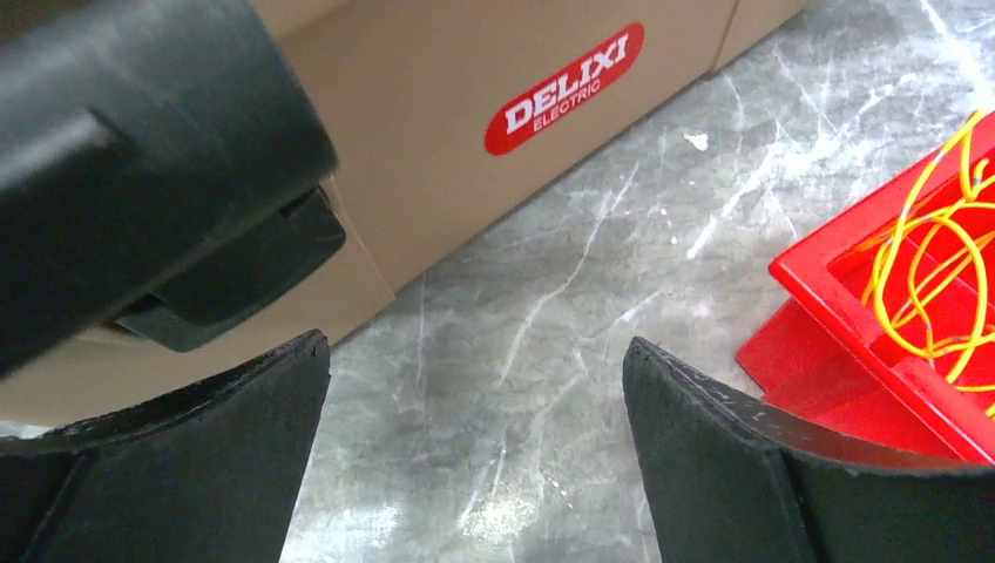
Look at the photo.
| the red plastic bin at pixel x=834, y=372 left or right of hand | Right |
